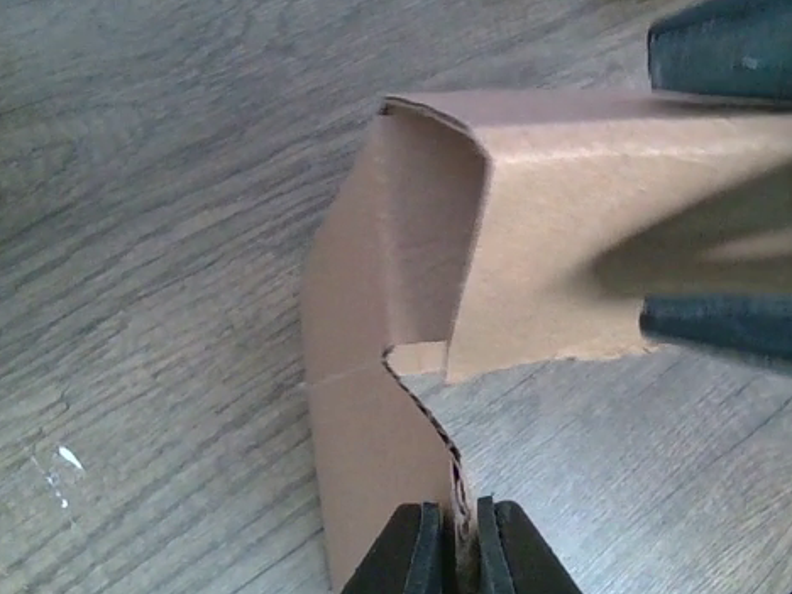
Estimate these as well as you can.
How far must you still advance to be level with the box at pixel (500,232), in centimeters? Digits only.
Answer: 1.9
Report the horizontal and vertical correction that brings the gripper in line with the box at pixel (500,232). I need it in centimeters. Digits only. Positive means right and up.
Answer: 0.6, 4.0
